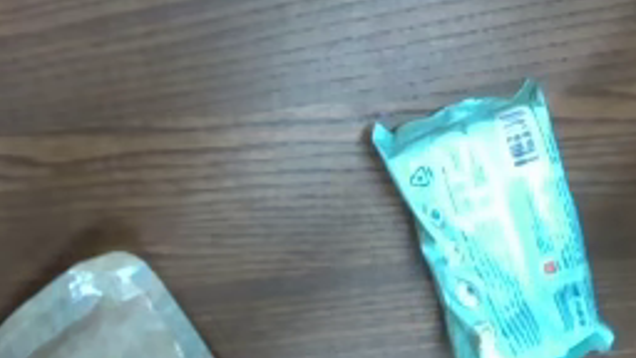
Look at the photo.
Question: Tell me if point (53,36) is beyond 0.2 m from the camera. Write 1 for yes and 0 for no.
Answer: 1

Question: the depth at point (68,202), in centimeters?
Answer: Roughly 35.2 cm.

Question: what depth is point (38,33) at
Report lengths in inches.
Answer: Roughly 13.7 in.

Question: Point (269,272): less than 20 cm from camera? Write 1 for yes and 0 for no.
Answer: 0

